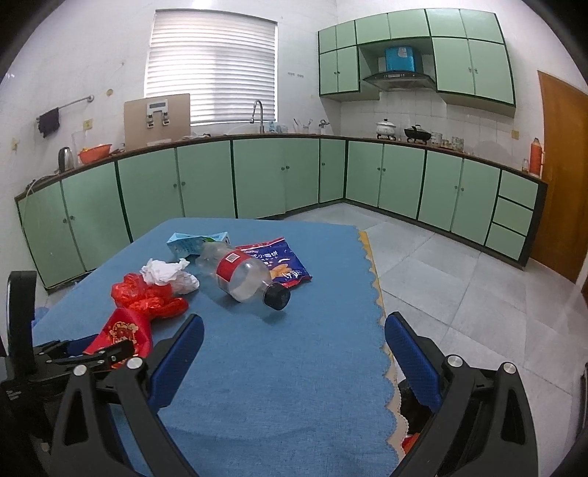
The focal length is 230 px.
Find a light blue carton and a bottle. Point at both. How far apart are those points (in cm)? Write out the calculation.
Light blue carton: pixel (182, 246), depth ≈ 37.4 cm
Bottle: pixel (239, 274), depth ≈ 26.0 cm
Difference in the image plane ≈ 14.2 cm
Depth difference = 37.4 - 26.0 = 11.4 cm
Straight-line distance = √(difference in the image plane² + depth difference²) = √(14.2² + 11.4²) = 18.2 cm
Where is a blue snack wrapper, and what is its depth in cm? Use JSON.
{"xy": [286, 270], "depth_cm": 33.8}
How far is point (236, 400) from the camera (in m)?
0.162
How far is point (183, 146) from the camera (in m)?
1.299
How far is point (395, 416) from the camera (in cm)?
14.9
